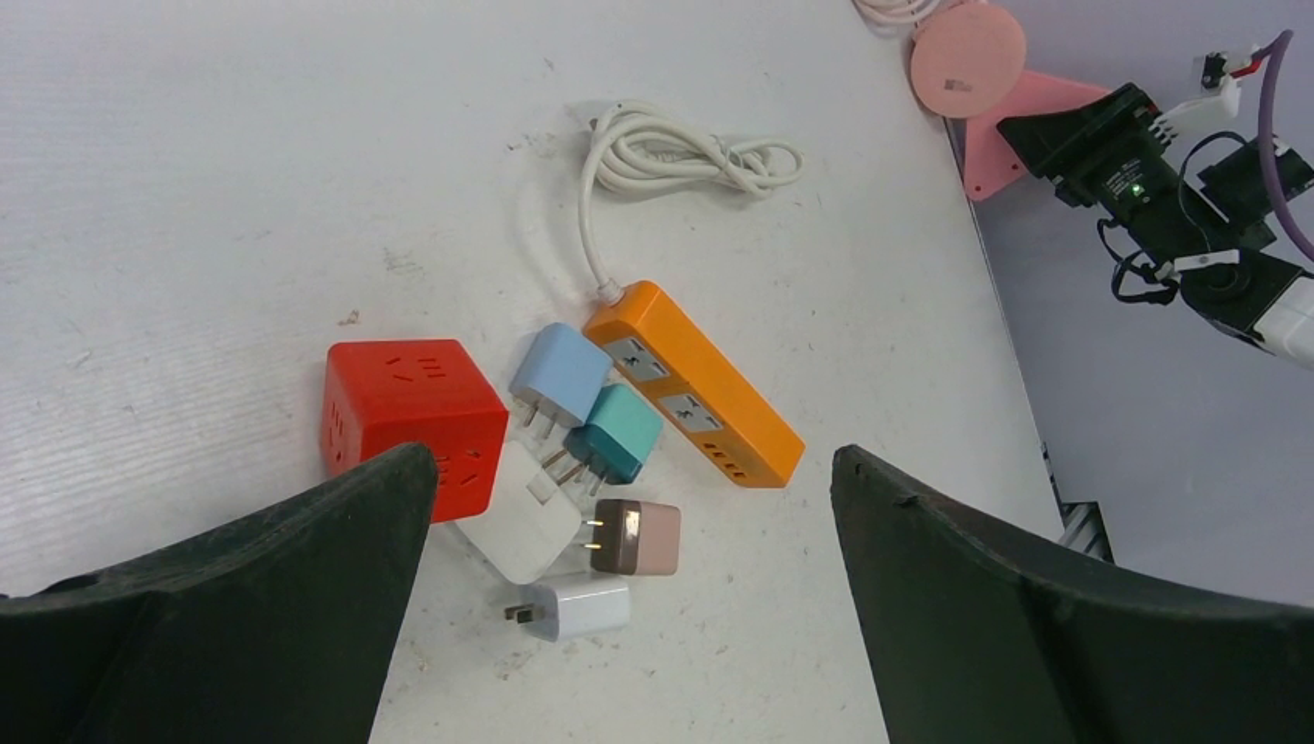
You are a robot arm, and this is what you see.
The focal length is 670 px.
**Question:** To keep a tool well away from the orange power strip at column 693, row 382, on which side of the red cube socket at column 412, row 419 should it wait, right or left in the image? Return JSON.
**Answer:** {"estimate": "left"}

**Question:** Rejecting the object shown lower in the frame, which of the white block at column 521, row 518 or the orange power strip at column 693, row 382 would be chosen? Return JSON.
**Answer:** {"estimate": "the orange power strip"}

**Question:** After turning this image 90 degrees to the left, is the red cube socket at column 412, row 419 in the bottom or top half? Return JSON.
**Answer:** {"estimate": "bottom"}

